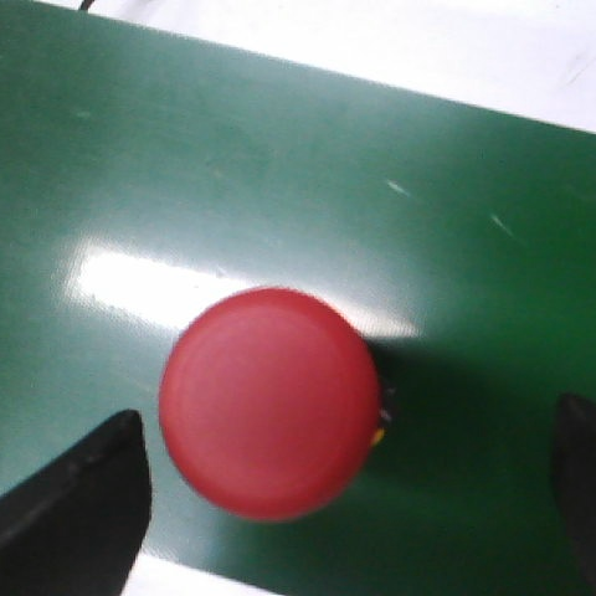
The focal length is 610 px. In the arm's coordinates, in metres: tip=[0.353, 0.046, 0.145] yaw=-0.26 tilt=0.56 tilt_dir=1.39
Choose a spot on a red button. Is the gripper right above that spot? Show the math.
Red button: pixel (268, 388)
Going straight down, the gripper lands at: (359, 451)
Gap right in the picture ≈ -0.012 m
Gap up in the picture ≈ 0.011 m
Picture right, in the arm's axes = (cos(yaw), sin(yaw)) = (cos(-0.26), sin(-0.26)) = (0.966, -0.257)
Picture up, in the arm's axes = (-sin(yaw), cos(yaw)) = (0.257, 0.966)
Move = gap right × picture right + gap up × picture up = -0.012 × (0.966, -0.257) + 0.011 × (0.257, 0.966) = (-0.009, 0.014) m
Goal = tip + move = (0.353, 0.046) + (-0.009, 0.014) = (0.344, 0.060) m
Distance to move = √((-0.009)² + 0.014²) = 0.017 m
Lined up (within 0.02 m)? 0.017 < 0.02, so yes
